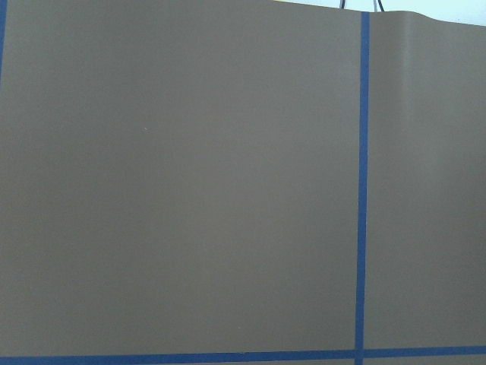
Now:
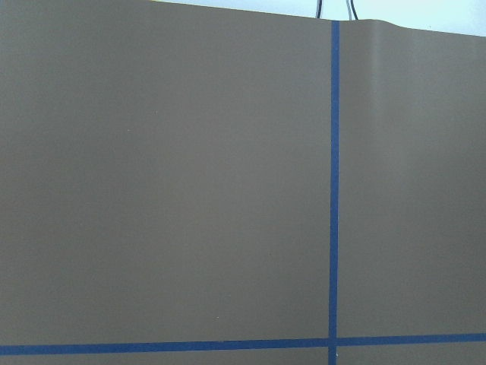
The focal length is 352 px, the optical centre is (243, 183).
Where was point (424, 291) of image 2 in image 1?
[455, 300]
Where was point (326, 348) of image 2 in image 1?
[352, 360]
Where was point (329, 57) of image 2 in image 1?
[358, 51]
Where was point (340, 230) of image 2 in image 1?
[368, 236]
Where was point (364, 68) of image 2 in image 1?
[395, 63]
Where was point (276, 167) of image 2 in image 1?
[301, 168]
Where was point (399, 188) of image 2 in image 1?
[431, 191]
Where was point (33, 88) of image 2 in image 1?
[43, 82]
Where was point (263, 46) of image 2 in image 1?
[288, 38]
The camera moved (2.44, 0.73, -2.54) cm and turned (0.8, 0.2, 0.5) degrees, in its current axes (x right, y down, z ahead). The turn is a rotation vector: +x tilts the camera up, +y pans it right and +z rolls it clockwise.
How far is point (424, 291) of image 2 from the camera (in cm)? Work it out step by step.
Match in image 1: (455, 300)
Lens distortion: small
With the camera's turn undone = (455, 300) rotated by (-0.8, -0.2, -0.5) degrees = (455, 303)
Parallax in x = 455 - 424 = 31 px
Pixels from centre = 455 - 243 = 212 px
Depth = (focal length * move right - pixels from centre * move ahead) / parallax = (352 * 2.44 - 212 * (-2.54)) / 31 = (858.88 - (-538.48)) / 31 = 1397.36 / 31 = 45.1 cm
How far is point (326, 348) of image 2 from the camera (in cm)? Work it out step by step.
Match in image 1: (352, 360)
Lens distortion: small
With the camera's turn undone = (352, 360) rotated by (-0.8, -0.2, -0.5) degrees = (353, 365)
Parallax in x = 353 - 326 = 27 px
Pixels from centre = 353 - 243 = 110 px
Depth = (focal length * move right - pixels from centre * move ahead) / parallax = (352 * 2.44 - 110 * (-2.54)) / 27 = (858.88 - (-279.4)) / 27 = 1138.28 / 27 = 42.2 cm
